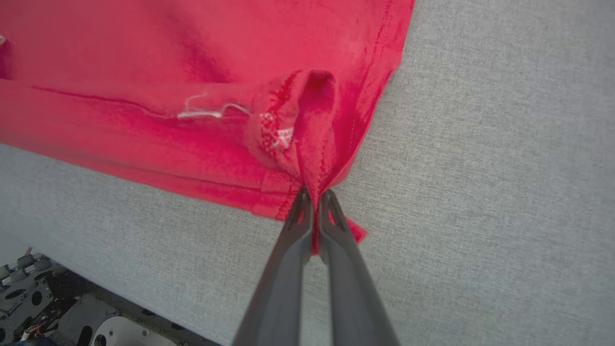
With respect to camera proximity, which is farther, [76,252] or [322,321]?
[76,252]

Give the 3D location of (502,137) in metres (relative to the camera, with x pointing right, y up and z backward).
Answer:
(0.122, 0.022, -0.143)

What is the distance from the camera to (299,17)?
0.162 m

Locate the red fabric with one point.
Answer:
[307, 125]

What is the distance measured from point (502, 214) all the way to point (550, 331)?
0.247 feet

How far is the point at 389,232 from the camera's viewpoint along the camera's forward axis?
14.6cm

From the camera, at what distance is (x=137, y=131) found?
16.3 centimetres

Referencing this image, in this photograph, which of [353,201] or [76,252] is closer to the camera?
[353,201]

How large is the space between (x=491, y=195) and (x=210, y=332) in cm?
20.5

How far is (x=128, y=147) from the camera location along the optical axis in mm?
163

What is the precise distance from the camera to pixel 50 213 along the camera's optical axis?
0.192m

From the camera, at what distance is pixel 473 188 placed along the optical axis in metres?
0.142

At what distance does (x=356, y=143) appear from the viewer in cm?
13.9

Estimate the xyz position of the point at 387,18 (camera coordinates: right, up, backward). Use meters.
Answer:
(0.054, 0.104, -0.156)

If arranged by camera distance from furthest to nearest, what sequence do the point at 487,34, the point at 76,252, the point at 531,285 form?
the point at 76,252, the point at 487,34, the point at 531,285

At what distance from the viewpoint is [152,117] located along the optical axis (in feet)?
0.520

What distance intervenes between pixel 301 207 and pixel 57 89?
0.223m

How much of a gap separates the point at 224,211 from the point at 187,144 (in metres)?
0.051
